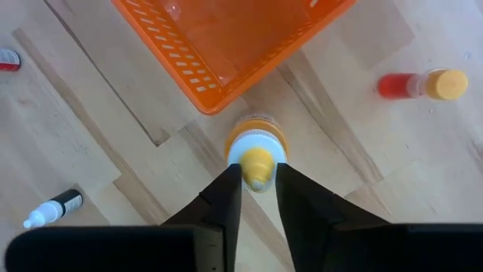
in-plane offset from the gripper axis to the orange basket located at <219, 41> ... Left by 1 in, up by 2 in.
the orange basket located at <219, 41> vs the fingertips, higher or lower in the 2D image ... Higher.
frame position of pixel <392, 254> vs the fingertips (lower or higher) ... Lower.
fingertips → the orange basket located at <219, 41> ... 5 in.
